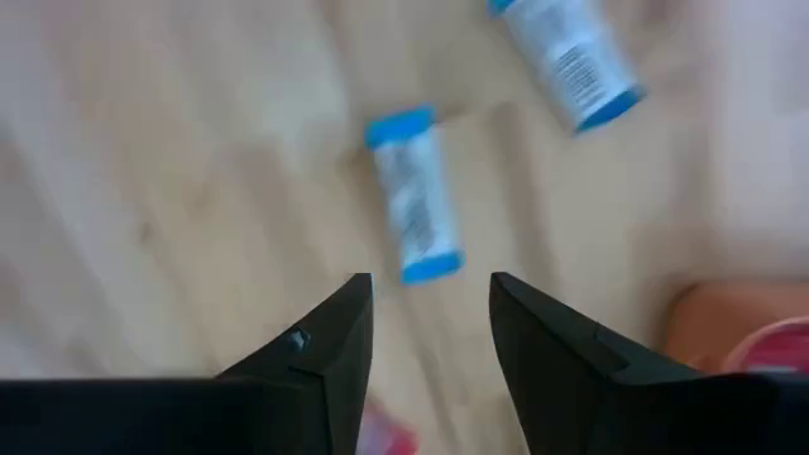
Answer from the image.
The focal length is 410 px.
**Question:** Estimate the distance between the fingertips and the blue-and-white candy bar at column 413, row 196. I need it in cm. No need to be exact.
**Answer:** 12

